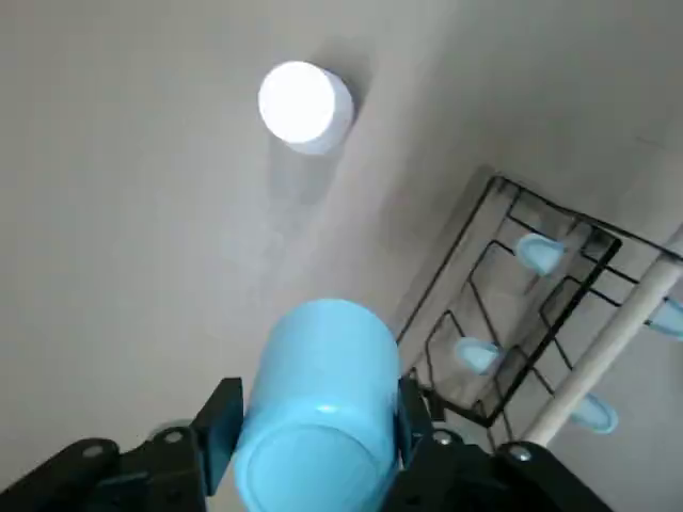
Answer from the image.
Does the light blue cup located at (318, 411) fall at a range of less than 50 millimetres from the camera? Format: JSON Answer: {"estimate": false}
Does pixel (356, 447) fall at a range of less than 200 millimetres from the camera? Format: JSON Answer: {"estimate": true}
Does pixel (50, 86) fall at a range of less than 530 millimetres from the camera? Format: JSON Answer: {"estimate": true}
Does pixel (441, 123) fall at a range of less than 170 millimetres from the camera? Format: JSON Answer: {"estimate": false}
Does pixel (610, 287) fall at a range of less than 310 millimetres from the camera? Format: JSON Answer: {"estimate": false}
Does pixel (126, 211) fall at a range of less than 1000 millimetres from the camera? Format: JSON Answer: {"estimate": true}
